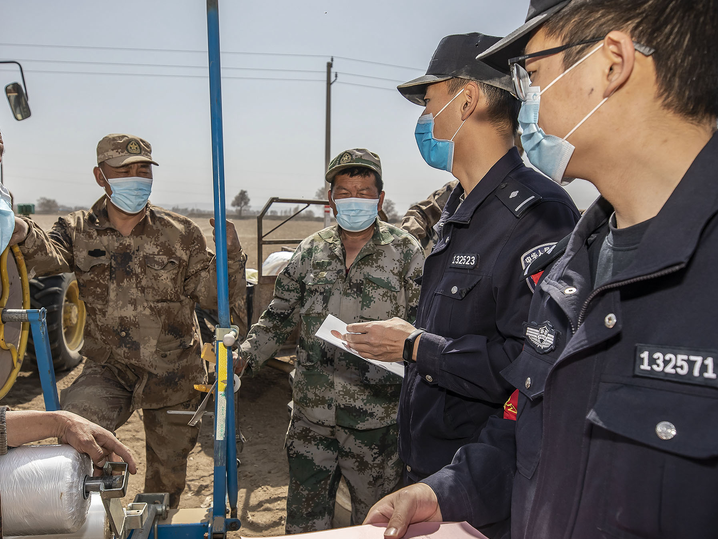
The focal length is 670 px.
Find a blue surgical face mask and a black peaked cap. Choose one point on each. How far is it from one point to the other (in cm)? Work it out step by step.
Blue surgical face mask: at (540, 140), depth: about 79.5 cm
Black peaked cap: at (458, 66), depth: about 117.7 cm
Difference across the image: about 21.5 cm
Depth difference = 117.7 - 79.5 = 38.2 cm
Distance = sqrt(difference across the image^2 + depth difference^2) = sqrt(21.5^2 + 38.2^2) = 43.8 cm
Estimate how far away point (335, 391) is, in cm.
158.7
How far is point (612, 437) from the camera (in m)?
0.61
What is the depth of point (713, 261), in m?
0.59
